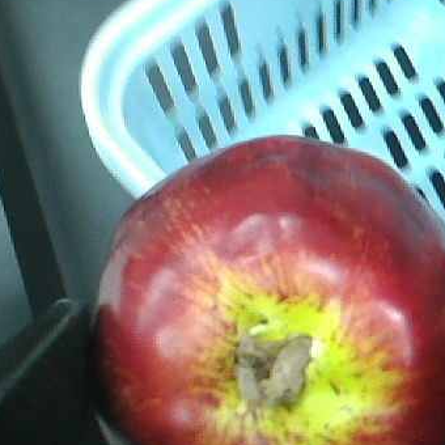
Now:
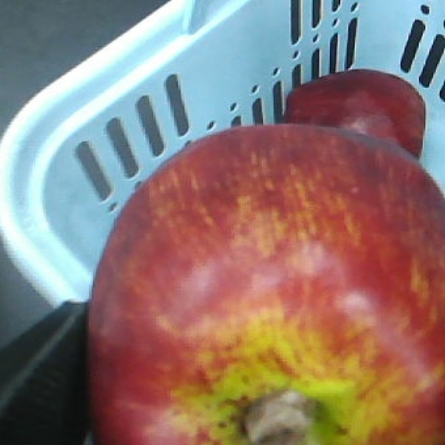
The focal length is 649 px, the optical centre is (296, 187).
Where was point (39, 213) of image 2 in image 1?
[120, 123]
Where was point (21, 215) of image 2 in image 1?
[107, 123]
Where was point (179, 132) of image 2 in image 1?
[232, 56]
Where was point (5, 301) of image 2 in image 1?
[84, 202]
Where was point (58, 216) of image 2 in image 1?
[133, 125]
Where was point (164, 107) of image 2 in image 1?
[219, 33]
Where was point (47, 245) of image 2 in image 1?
[126, 148]
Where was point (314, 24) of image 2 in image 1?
out of view
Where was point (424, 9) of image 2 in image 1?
out of view
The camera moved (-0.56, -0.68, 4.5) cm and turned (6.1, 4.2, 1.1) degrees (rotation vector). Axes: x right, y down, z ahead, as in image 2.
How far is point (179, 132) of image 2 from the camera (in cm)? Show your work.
Match in image 1: (232, 56)
Lens distortion: small
With the camera's turn undone = (232, 56) rotated by (-6.1, -4.2, -1.1) degrees = (183, 127)
Parallax in y = 127 - 132 = -5 px, too small to triangulate
Depth ≈ 32.1 cm
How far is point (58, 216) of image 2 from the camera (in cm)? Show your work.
Match in image 1: (133, 125)
Lens distortion: small
With the camera's turn undone = (133, 125) rotated by (-6.1, -4.2, -1.1) degrees = (82, 197)
Parallax in x = 82 - 58 = 24 px
Pixels from centre = 82 - 296 = -214 px
Depth = (focal length · move right - pixels from centre · move ahead) / parallax = (649 · (-0.56) - (-214) · 4.5) / 24 = (-363.44 - (-963)) / 24 = 599.56 / 24 = 25.0 cm
